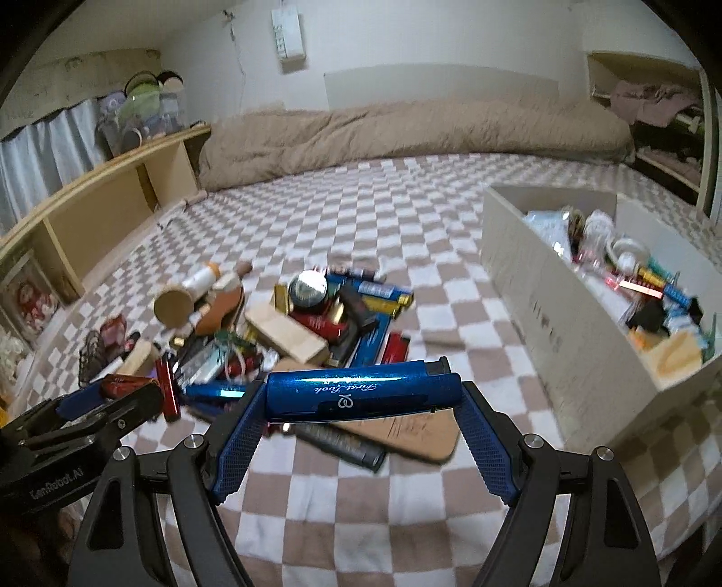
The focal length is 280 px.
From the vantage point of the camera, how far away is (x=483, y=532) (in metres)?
0.127

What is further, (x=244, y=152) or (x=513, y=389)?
(x=244, y=152)

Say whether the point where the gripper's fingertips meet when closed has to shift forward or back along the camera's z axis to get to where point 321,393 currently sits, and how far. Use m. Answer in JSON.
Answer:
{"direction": "back", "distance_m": 0.025}

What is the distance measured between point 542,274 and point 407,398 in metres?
0.174

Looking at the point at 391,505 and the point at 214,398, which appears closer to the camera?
the point at 391,505

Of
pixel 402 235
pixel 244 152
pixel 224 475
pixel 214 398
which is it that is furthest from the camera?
pixel 244 152

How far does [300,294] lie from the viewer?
322 mm

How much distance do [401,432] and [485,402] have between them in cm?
11.7

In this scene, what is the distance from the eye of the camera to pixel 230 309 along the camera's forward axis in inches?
13.22

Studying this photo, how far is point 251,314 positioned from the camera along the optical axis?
31.6 centimetres

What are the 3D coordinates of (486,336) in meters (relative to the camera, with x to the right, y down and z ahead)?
(0.124, 0.025, 0.262)

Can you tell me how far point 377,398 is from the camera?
103mm

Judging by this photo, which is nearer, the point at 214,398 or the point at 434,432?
the point at 434,432

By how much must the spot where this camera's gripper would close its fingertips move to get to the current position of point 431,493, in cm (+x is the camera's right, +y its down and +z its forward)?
(4.6, 9.0, 3.1)

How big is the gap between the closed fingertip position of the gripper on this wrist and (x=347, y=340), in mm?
159

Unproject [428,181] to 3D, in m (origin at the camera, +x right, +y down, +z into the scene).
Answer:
(0.167, -0.334, 0.651)

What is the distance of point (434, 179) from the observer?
26.03 inches

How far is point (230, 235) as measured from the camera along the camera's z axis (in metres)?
0.593

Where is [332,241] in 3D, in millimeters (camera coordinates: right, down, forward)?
(-54, -121, 476)

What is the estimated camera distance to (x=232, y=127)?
0.856m

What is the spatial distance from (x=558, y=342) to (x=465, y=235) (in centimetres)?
28.5

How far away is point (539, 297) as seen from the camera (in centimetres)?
20.7

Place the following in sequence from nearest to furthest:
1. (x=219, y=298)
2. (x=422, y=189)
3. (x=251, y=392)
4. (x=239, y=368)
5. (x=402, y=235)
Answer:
(x=251, y=392), (x=239, y=368), (x=219, y=298), (x=402, y=235), (x=422, y=189)

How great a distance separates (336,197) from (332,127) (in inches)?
19.26

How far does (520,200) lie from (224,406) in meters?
0.423

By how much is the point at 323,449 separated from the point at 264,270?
0.327 m

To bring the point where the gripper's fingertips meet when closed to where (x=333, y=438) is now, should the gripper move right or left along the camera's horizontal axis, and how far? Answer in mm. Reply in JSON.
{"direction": "left", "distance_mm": 25}
